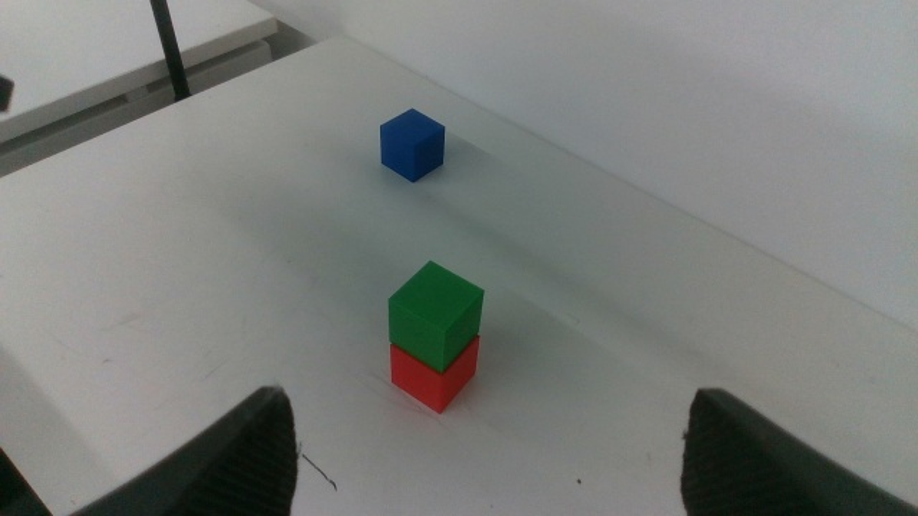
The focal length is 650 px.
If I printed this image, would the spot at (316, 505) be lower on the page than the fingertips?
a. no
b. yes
b
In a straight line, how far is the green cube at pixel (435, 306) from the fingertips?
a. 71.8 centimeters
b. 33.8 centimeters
b
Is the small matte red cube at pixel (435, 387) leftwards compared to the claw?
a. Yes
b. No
a
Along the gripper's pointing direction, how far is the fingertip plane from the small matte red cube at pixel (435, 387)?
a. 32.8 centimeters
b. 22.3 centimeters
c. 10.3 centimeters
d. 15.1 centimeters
a
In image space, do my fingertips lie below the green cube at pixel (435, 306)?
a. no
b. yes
b
